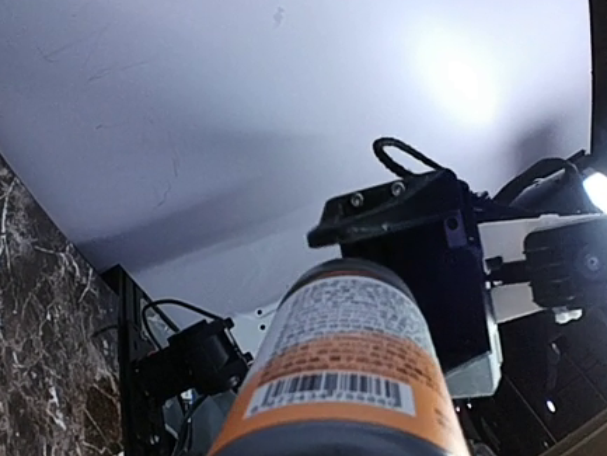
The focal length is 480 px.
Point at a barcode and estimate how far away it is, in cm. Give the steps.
Position in the image: (328, 386)
Edges: (252, 395), (412, 392)
Size in the image = √((412 - 252)² + (395 - 392)²) = 160 px
True size ≈ 2.8 cm
Depth = focal length × true size / size in the image = 480 × 2.8 / 160 = 8.4 cm
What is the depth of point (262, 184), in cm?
73.0
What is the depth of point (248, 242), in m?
0.779
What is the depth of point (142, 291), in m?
0.757
